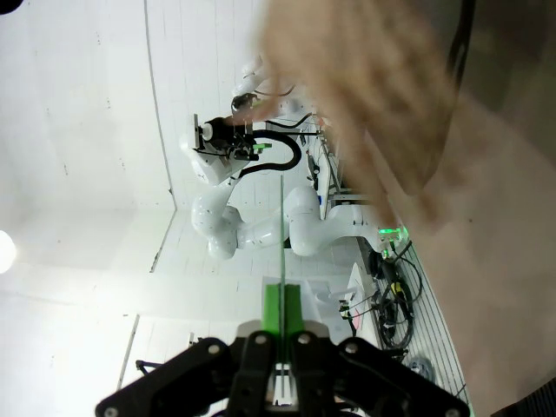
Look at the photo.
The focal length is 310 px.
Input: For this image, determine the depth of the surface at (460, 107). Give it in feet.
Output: 1.5
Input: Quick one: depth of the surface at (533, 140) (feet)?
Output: 0.9
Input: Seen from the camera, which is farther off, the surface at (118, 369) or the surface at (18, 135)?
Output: surface at (18, 135)
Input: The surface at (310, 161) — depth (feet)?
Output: 9.0
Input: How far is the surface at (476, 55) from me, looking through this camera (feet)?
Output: 1.2
